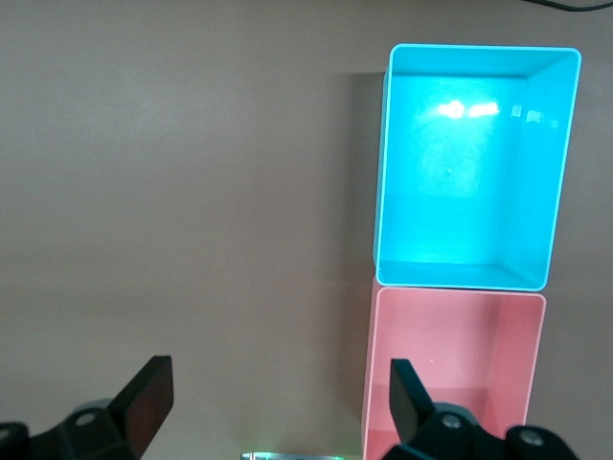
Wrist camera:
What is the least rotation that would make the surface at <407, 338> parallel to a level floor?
Approximately 0 degrees
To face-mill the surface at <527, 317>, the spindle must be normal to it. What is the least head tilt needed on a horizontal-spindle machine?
Approximately 5 degrees
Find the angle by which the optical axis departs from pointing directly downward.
Approximately 10 degrees
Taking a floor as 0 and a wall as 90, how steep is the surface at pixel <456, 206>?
Approximately 1 degree
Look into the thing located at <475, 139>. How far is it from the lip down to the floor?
Approximately 10 centimeters
